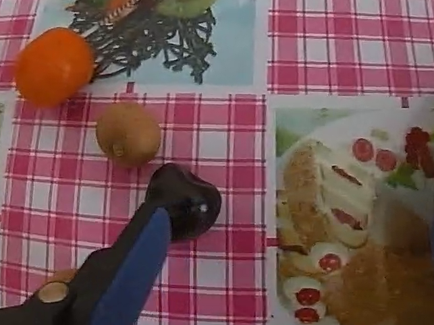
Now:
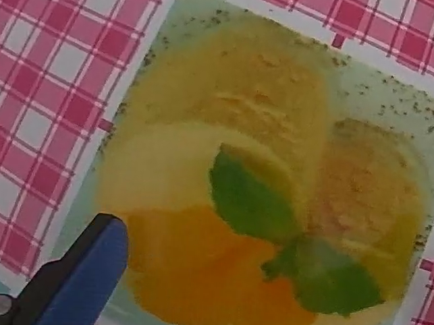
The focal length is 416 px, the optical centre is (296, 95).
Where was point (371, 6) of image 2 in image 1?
out of view
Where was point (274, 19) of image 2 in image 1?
out of view
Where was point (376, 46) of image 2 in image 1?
out of view
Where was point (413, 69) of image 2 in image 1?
out of view
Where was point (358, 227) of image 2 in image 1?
out of view
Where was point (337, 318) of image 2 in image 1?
out of view
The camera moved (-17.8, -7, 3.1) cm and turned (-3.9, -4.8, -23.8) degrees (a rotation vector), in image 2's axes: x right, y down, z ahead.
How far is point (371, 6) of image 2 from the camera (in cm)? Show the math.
Same point in image 1: out of view, so can't triangulate
Depth ≈ 14.9 cm
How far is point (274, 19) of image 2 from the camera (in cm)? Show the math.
Same point in image 1: out of view, so can't triangulate
Depth ≈ 14.2 cm
